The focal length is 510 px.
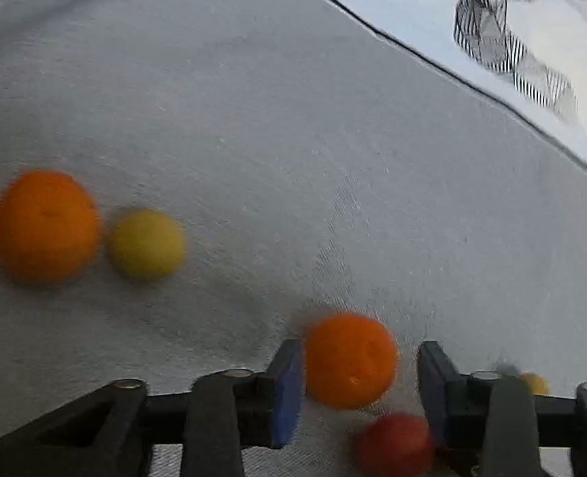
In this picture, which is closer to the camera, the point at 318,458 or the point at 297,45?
the point at 318,458

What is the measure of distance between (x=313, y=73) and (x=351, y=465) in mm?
191

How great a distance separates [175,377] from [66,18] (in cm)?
16.6

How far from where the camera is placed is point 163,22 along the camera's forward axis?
0.223 m

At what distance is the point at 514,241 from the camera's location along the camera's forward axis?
27.9cm

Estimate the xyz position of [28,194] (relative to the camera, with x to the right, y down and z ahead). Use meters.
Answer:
(-0.090, -0.014, 0.154)

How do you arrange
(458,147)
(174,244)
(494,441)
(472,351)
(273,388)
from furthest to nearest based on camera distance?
(458,147) → (472,351) → (174,244) → (273,388) → (494,441)

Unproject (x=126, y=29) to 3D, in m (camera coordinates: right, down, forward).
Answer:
(-0.080, -0.096, 0.214)

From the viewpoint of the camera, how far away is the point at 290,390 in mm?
120

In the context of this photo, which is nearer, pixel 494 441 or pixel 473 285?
pixel 494 441

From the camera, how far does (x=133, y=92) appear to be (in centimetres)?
21.0

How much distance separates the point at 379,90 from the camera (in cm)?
27.0

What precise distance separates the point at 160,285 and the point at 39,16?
0.140 meters

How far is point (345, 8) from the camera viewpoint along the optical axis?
277 millimetres

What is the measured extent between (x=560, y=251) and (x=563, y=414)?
240mm

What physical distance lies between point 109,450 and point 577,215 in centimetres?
33.1

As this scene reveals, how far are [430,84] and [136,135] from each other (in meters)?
0.178

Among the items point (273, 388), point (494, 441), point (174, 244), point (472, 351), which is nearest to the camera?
point (494, 441)

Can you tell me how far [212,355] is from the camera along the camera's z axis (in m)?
0.195

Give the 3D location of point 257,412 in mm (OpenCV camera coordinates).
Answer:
(-8, 35, 99)

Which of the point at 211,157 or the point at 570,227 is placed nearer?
the point at 211,157

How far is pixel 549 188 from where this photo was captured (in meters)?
0.306

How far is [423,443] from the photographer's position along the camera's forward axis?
0.637 ft
